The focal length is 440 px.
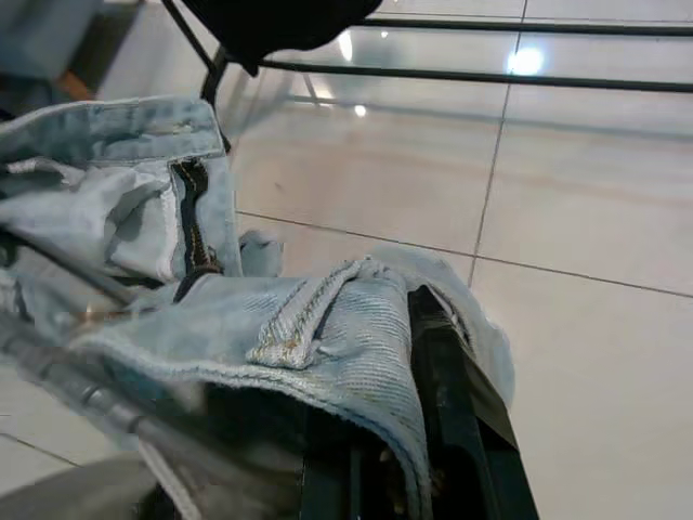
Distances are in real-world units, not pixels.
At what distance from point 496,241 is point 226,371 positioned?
0.73 meters

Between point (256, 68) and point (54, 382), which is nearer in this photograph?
point (54, 382)

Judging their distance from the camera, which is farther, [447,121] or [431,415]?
[447,121]

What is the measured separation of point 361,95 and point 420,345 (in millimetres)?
911

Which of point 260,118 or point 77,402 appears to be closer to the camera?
point 77,402

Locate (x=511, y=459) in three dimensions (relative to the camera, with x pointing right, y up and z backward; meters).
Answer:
(0.023, -0.029, -0.062)

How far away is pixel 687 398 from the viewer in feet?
2.04

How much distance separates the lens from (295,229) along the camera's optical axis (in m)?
0.83

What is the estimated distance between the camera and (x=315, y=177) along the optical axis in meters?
0.85

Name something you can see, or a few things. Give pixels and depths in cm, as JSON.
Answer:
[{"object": "waistband", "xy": [324, 325], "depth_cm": 7.4}]

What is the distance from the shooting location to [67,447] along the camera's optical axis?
79.1 centimetres

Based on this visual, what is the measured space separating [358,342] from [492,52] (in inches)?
37.89

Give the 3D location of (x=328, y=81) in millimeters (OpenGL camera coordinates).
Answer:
(-41, 372, -943)

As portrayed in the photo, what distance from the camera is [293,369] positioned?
6.8cm

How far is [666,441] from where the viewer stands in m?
0.61

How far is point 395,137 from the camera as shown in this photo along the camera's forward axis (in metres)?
0.86

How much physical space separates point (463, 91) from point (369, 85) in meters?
0.20

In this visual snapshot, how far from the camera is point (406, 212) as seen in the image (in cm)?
79.8
